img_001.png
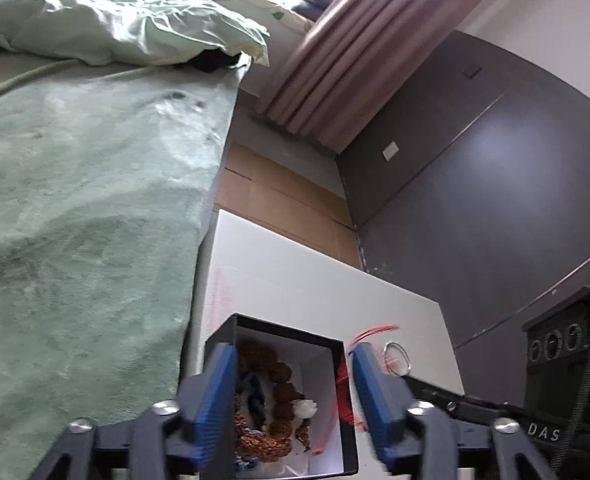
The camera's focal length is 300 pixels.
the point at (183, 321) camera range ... 0.243 metres
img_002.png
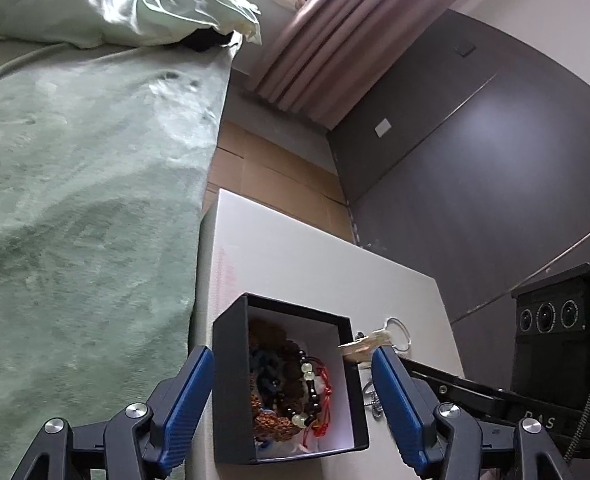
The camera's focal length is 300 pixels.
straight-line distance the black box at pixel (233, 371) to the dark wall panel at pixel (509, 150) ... 1.063 metres
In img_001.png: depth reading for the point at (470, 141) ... 1.019 metres
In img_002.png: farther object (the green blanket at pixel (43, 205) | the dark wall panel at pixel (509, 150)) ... the dark wall panel
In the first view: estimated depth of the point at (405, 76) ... 1.477 metres
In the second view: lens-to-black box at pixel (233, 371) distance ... 0.182 metres
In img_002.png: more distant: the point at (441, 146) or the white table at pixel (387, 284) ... the point at (441, 146)
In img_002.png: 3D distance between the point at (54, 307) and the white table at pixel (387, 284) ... 0.421 metres
